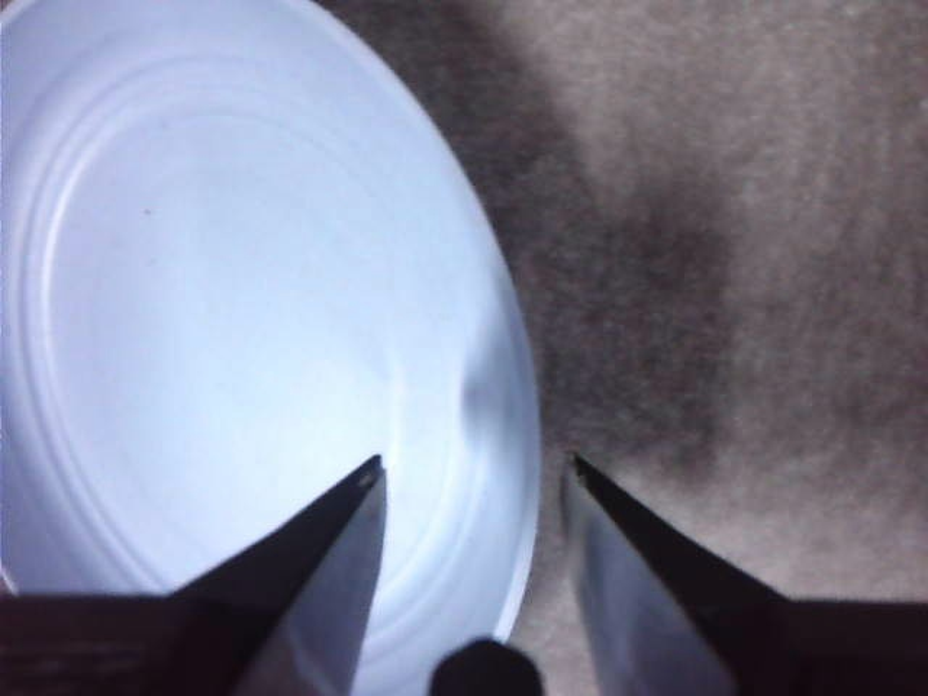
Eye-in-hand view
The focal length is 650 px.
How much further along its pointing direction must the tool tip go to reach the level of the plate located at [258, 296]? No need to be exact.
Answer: 4 cm more.
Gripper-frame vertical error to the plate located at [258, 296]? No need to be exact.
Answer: Move the gripper 3 cm up.
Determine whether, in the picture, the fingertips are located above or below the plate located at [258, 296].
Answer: The fingertips appear below the plate located at [258, 296] in the picture.
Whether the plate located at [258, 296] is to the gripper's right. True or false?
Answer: false
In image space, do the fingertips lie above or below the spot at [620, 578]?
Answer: The fingertips appear above the spot at [620, 578] in the picture.
